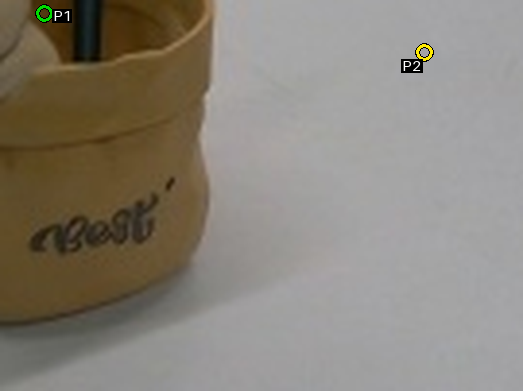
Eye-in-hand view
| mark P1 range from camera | 9.0 in |
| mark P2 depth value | 14.2 in |
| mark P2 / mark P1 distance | 7.1 in |
